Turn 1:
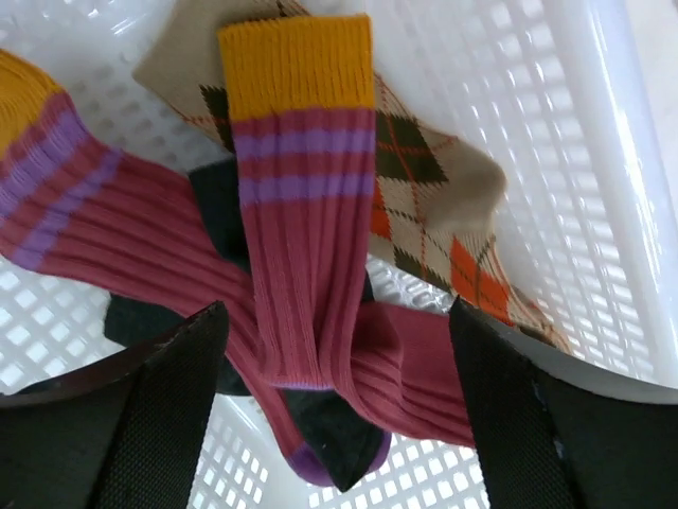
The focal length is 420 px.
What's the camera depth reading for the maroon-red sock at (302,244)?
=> about 0.191 m
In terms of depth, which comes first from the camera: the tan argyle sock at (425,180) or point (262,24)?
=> point (262,24)
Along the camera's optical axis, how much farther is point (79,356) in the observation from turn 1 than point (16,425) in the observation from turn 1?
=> about 0.157 m
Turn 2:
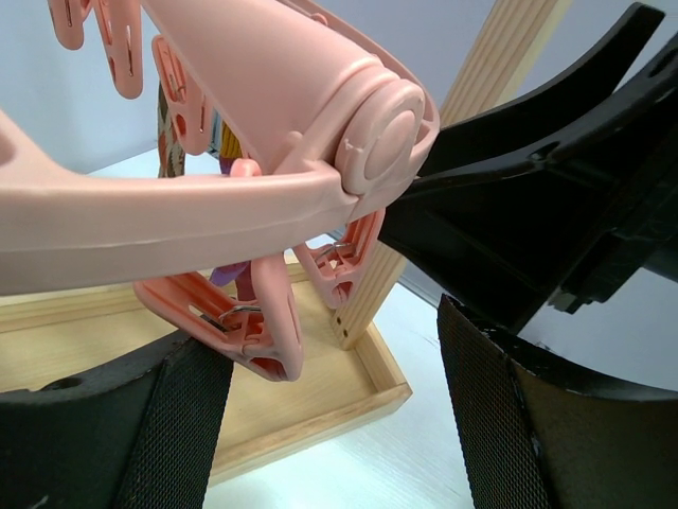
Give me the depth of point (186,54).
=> about 0.093 m
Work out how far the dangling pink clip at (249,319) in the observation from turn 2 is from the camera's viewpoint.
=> about 0.099 m
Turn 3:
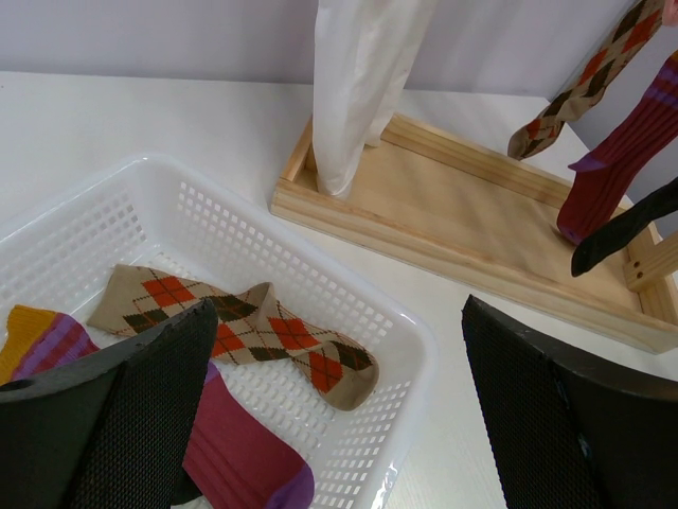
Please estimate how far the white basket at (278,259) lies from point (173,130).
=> about 0.296 m
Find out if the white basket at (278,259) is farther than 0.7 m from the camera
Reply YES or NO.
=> NO
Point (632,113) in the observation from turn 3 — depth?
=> about 0.478 m
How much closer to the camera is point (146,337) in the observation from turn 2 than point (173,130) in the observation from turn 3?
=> 0.085 m
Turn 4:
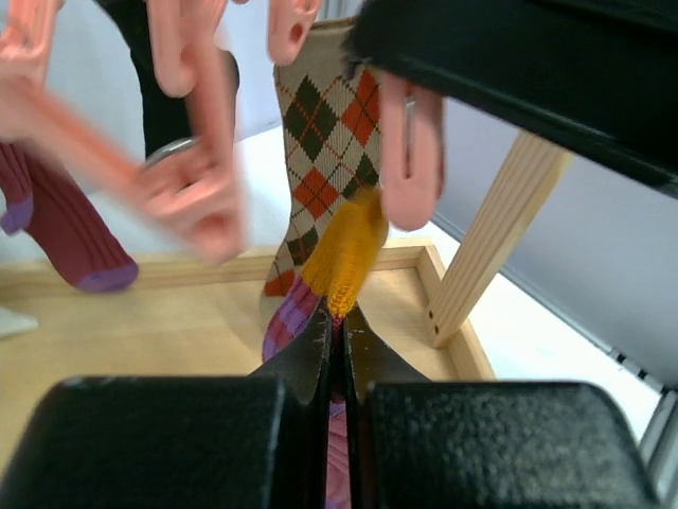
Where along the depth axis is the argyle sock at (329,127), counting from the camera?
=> about 0.265 m
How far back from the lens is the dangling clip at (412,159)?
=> about 0.100 m
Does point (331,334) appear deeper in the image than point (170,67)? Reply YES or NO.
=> NO
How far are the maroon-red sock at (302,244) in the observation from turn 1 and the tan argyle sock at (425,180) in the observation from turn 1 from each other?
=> about 0.073 m
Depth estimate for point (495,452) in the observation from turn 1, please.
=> about 0.106 m
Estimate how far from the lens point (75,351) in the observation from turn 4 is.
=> about 0.433 m
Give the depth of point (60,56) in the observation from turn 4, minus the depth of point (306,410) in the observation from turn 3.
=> 0.074 m
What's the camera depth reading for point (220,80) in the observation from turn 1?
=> about 0.196 m
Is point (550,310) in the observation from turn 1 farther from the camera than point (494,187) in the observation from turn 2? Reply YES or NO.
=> YES
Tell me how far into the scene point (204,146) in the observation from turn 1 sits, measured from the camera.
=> about 0.208 m
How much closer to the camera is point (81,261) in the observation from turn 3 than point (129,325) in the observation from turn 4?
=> 0.084 m
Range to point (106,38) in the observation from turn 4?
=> about 0.491 m
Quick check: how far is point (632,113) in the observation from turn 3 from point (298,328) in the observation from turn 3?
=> about 0.456 m
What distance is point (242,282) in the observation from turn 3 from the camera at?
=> about 0.432 m
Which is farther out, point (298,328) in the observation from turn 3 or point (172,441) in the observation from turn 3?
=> point (298,328) in the observation from turn 3
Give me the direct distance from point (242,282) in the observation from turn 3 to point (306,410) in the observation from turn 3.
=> about 0.144 m
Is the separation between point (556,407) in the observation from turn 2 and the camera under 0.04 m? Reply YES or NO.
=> NO
